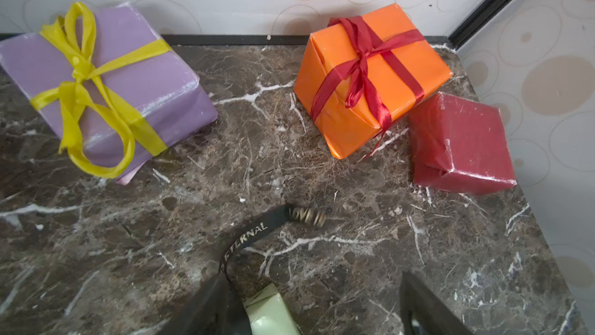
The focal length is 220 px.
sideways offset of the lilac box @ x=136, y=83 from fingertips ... left 0.182 m
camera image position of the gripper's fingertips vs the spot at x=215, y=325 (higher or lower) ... higher
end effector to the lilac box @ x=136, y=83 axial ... 0.176 m
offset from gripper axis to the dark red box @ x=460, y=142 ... right 0.224 m, down 0.040 m
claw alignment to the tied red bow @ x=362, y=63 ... right 0.060 m, up 0.067 m
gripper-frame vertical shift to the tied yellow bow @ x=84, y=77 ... up 0.060 m
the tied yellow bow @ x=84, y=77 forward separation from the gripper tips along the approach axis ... 0.158 m
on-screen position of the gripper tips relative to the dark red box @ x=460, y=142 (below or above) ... below
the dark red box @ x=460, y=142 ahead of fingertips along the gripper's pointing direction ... 0.248 m
